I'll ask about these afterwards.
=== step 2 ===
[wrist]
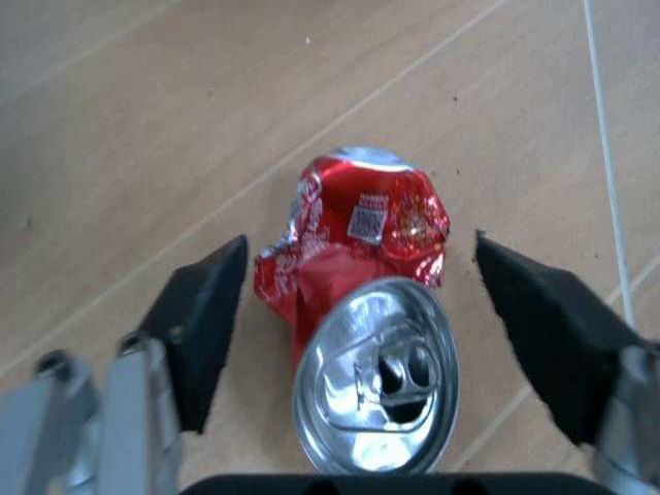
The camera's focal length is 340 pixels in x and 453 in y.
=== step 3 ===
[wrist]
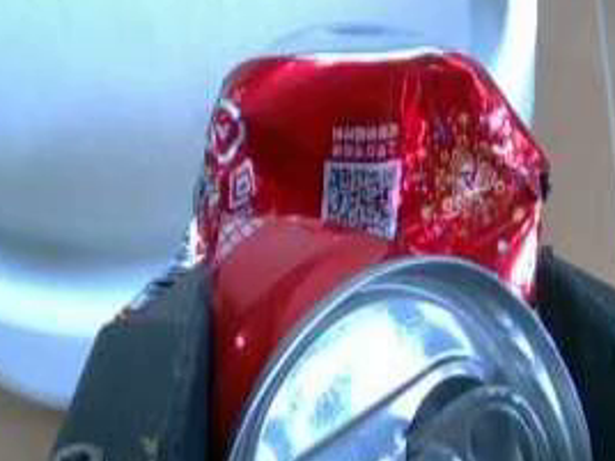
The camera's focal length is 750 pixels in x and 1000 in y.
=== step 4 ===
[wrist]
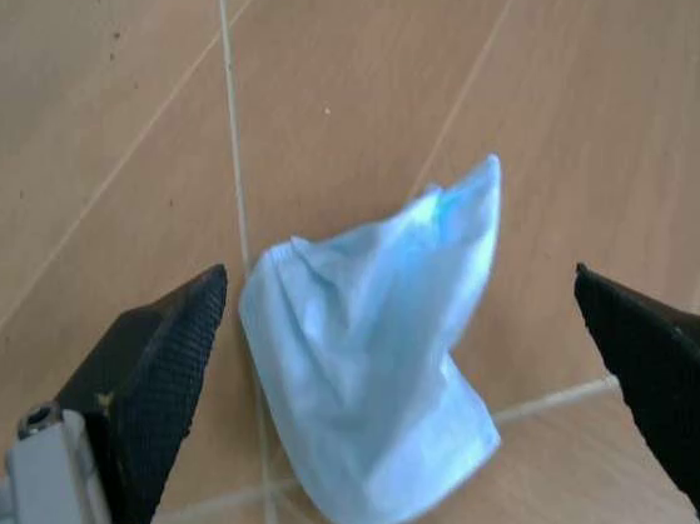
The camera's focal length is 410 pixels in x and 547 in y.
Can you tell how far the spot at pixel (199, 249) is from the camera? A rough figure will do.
192mm
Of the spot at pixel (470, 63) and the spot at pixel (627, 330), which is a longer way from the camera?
The spot at pixel (470, 63)
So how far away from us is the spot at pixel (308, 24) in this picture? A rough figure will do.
232mm
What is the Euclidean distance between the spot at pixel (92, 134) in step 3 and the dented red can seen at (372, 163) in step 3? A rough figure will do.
141mm
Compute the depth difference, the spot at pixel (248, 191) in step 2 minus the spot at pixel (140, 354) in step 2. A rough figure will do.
128mm
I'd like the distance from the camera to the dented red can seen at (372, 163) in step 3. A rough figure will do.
140mm
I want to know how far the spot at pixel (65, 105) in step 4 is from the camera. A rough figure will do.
239mm
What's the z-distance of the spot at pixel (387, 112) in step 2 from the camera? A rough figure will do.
200mm
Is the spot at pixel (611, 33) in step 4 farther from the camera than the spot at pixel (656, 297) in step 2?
Yes
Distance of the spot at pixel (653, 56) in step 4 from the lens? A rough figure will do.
211mm
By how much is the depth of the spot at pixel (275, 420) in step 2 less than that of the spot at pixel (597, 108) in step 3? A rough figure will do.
358mm
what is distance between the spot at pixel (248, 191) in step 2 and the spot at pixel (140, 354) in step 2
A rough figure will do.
135mm
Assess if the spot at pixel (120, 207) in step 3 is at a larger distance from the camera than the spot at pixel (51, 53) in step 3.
Yes
